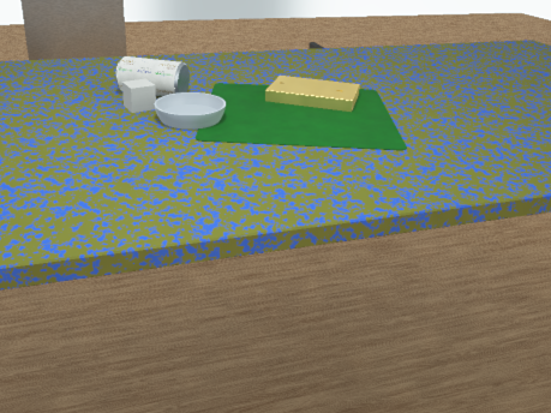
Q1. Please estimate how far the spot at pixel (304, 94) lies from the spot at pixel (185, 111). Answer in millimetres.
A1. around 217 millimetres

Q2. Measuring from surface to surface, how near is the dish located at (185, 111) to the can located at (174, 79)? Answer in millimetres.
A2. around 28 millimetres

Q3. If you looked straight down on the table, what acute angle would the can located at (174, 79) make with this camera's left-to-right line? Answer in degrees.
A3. around 13 deg

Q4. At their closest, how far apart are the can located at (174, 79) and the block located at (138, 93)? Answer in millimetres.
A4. around 12 millimetres

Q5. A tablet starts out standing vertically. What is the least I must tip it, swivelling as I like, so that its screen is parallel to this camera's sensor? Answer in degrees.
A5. around 30 deg

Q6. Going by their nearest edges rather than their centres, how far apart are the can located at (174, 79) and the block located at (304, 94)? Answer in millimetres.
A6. around 147 millimetres

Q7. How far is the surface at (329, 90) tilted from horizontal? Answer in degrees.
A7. around 0 deg

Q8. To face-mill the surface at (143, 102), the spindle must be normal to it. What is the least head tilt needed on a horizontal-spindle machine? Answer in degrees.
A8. around 0 deg

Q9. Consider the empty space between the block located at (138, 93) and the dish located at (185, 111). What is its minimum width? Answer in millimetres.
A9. around 19 millimetres

